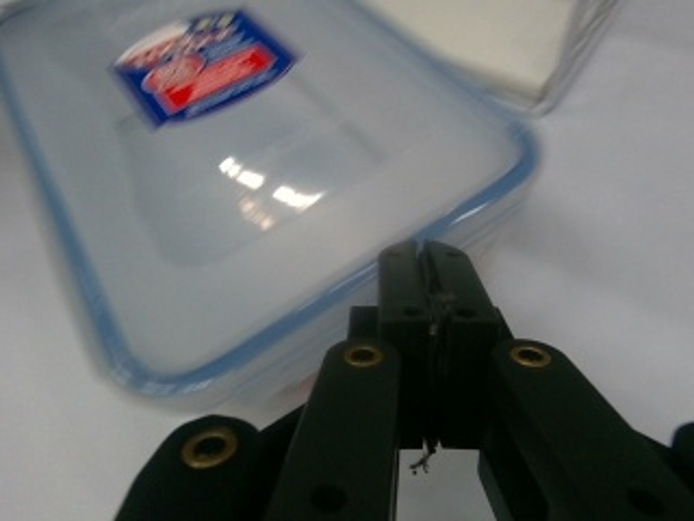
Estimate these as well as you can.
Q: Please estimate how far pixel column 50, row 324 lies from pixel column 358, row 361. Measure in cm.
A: roughly 16.7 cm
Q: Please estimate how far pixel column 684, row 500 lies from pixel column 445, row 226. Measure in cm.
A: roughly 11.3 cm
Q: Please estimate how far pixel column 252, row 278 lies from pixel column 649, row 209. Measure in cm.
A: roughly 16.5 cm
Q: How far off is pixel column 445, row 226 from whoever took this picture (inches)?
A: roughly 6.0 in
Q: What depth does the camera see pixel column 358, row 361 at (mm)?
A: roughly 74 mm
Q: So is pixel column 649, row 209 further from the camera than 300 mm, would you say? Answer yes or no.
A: no
